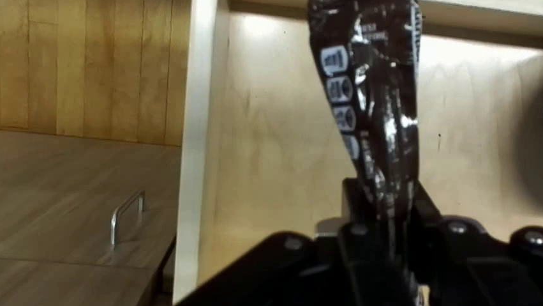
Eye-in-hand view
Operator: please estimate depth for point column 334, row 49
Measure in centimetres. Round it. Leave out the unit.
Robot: 13
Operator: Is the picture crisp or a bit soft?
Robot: A bit soft and blurry
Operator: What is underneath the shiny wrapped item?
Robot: A pale wooden drawer is underneath it.
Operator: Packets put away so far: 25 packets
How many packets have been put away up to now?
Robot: 25 packets
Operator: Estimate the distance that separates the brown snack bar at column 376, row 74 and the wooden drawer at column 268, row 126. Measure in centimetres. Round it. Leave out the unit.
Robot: 22
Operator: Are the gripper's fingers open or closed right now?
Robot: The gripper is closed around the packet.
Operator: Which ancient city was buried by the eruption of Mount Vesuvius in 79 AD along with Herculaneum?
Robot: Pompeii was buried by that eruption.
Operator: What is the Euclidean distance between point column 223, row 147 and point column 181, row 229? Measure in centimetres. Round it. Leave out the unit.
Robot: 9
